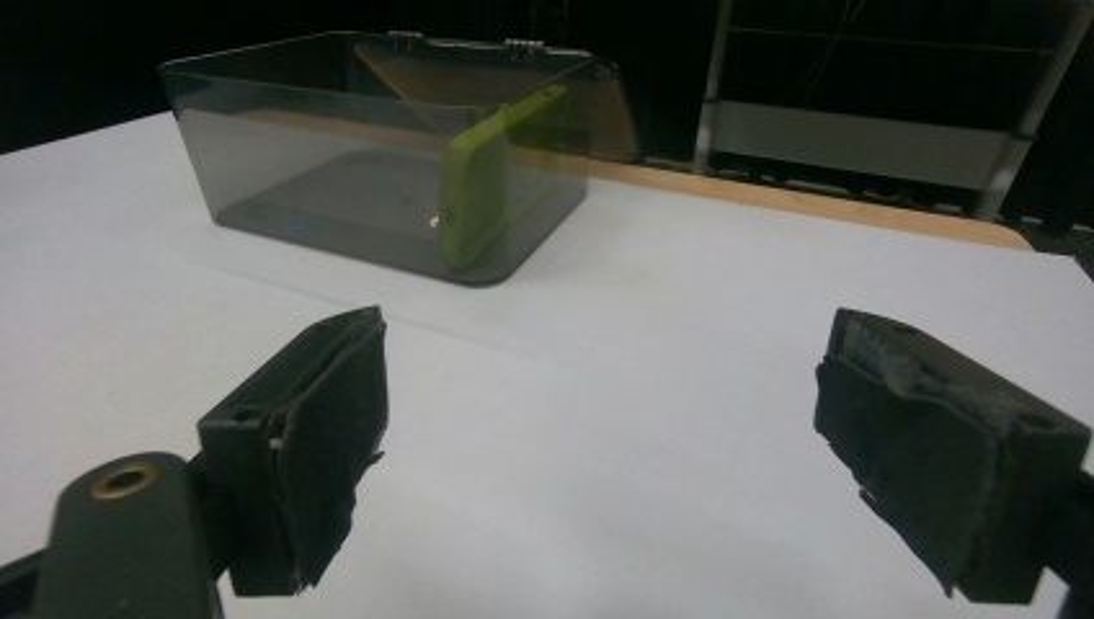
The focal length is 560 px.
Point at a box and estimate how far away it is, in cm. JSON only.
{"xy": [388, 148], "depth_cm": 28.4}
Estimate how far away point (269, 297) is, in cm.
30.3
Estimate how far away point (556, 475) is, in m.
0.206
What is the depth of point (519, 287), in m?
0.314
